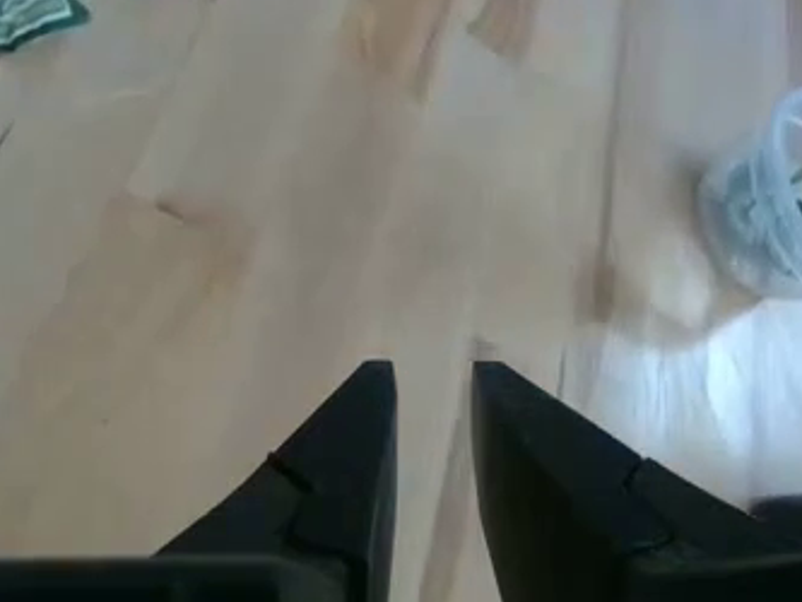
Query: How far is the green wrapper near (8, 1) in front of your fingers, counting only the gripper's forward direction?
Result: Approx. 13.3 centimeters.
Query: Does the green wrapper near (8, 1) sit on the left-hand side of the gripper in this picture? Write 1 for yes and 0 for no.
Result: 1
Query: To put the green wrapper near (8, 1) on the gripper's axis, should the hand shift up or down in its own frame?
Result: Up.
